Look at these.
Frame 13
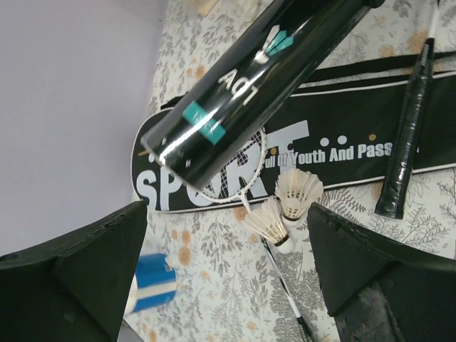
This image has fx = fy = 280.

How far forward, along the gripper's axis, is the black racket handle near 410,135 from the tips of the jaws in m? The fingertips would draw level with the black racket handle near 410,135 after a forward move of 0.151 meters.
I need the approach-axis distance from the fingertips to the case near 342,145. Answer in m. Moving straight along its axis, the tool tip reaches the level of the case near 342,145 after 0.194 meters.
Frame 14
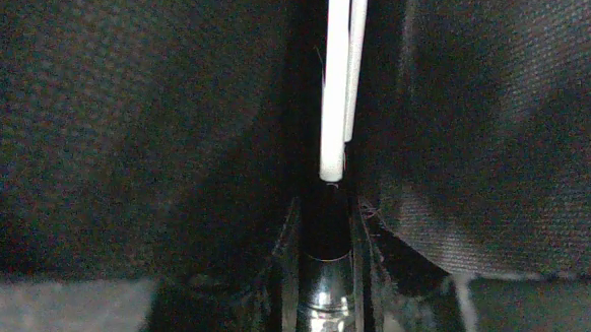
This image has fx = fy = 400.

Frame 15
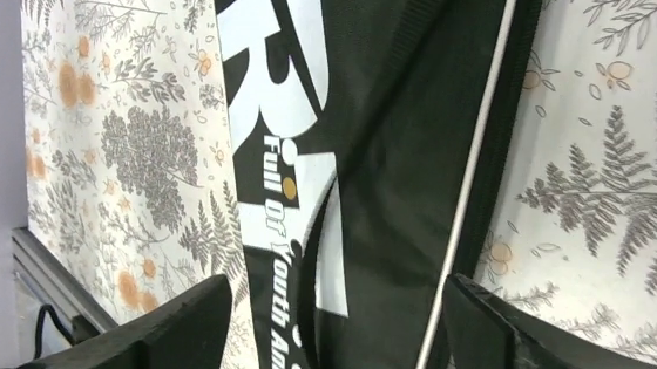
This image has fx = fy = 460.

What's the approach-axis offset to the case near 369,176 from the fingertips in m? Ignoring sideways offset, the case near 369,176 is ahead of the fingertips along the tool axis by 0.081 meters.
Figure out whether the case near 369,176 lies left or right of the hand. The lateral correction needed for the case near 369,176 is to the right.
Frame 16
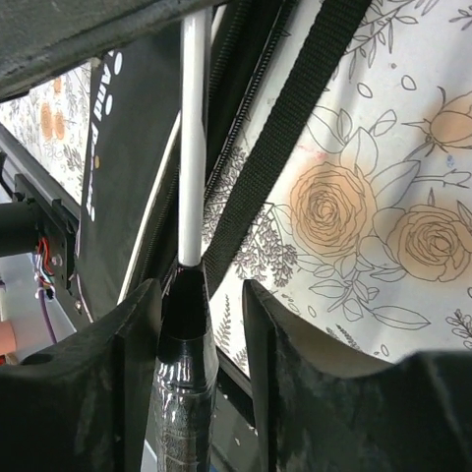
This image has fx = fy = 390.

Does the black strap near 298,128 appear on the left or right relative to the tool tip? In the photo, the black strap near 298,128 is found to the right of the gripper.
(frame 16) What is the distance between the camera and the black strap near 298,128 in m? The black strap near 298,128 has a depth from the camera of 0.163 meters.
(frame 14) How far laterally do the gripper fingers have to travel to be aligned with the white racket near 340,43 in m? Seen from the wrist camera, the white racket near 340,43 is offset from the fingertips by 0.005 meters to the right.
